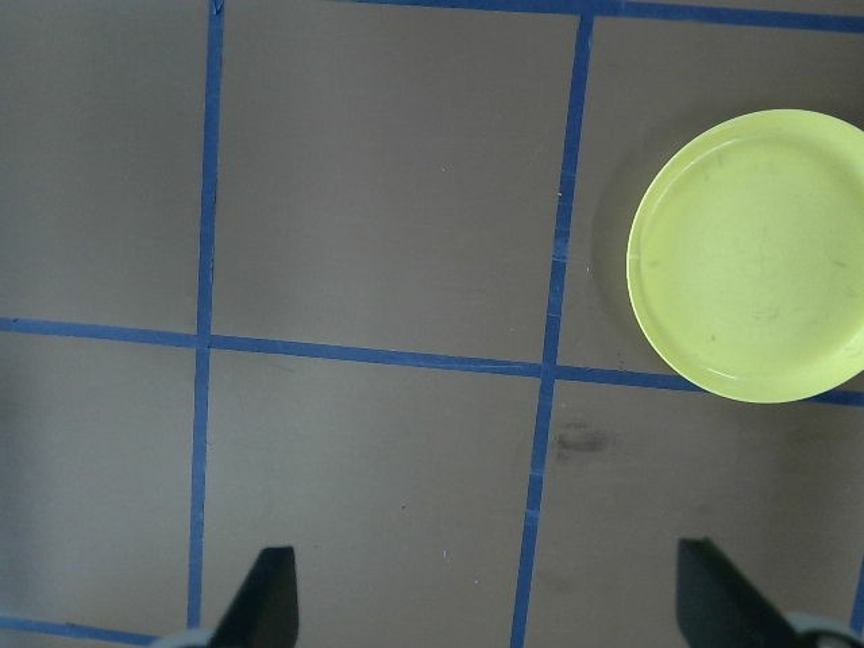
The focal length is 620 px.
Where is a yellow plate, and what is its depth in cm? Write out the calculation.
Location: (745, 250)
Opposite edges: (745, 115), (745, 400)
Size in the image = 400 - 115 = 285 px
Actual size: about 18.1 cm
Depth = focal length * actual size / size in the image = 620 * 18.1 / 285 = 39.4 cm
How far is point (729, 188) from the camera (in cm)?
40.1
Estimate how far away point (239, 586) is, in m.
0.467
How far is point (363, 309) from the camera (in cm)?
43.2
